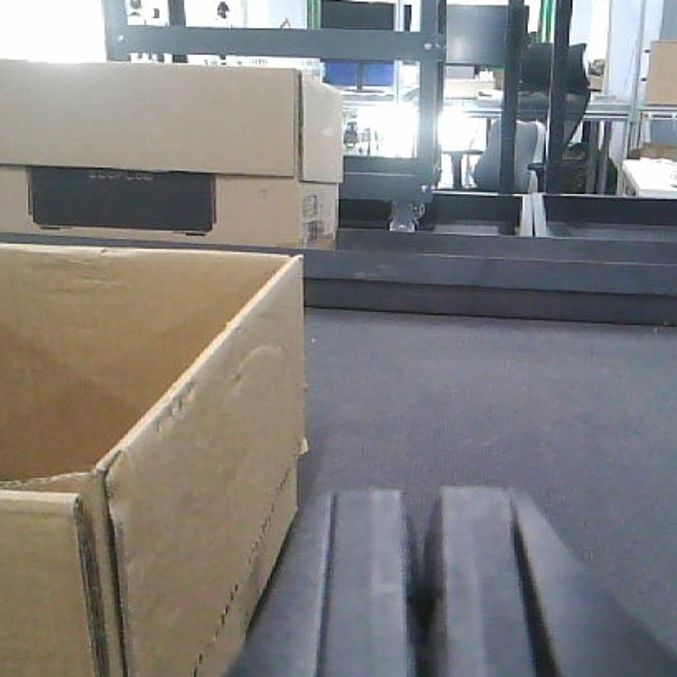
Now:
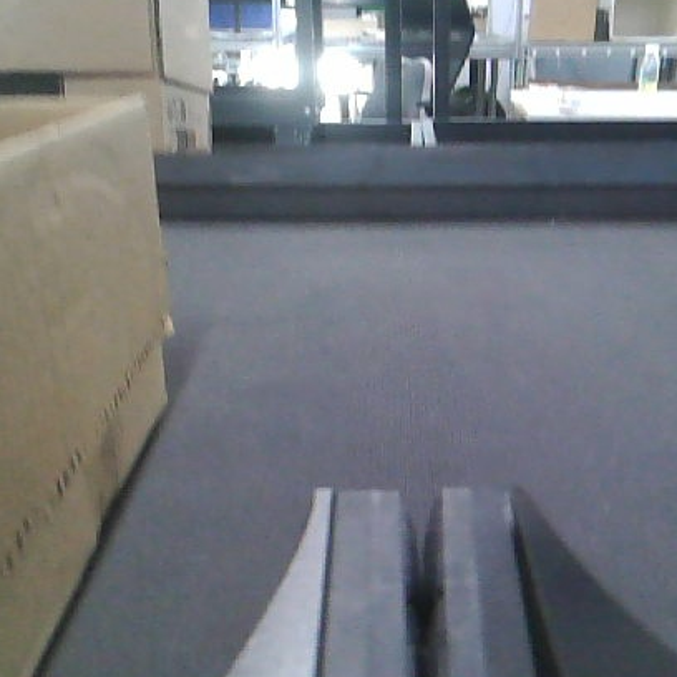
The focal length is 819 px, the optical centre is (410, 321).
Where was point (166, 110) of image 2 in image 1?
[302, 208]
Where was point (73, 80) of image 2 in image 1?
[224, 179]
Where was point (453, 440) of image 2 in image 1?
hidden
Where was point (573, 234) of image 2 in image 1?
[675, 347]
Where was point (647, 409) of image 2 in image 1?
out of view
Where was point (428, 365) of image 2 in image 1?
[529, 489]
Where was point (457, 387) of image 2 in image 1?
[555, 516]
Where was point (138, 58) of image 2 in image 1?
[282, 166]
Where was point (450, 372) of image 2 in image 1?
[549, 498]
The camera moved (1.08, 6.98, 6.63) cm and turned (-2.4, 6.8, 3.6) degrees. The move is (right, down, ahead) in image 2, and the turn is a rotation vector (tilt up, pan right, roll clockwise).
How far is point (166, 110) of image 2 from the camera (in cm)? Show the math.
Match in image 1: (302, 208)
Lens distortion: small
Corrected for the turn = (302, 208) rotated by (2.4, -6.8, -3.6) degrees = (192, 180)
Shift in y = 180 - 110 = 70 px
Pixels from centre = 180 - 321 = -141 px
Depth = (focal length * move down - pixels from centre * move ahead) / shift = (819 * 6.98 - (-141) * 6.63) / 70 = (5716.62 - (-934.83)) / 70 = 6651.45 / 70 = 95.0 cm
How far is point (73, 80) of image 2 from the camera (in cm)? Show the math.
Match in image 1: (224, 179)
Lens distortion: small
Corrected for the turn = (224, 179) rotated by (2.4, -6.8, -3.6) degrees = (106, 153)
Shift in y = 153 - 80 = 73 px
Pixels from centre = 153 - 321 = -168 px
Depth = (focal length * move down - pixels from centre * move ahead) / shift = (819 * 6.98 - (-168) * 6.63) / 73 = (5716.62 - (-1113.84)) / 73 = 6830.46 / 73 = 93.6 cm
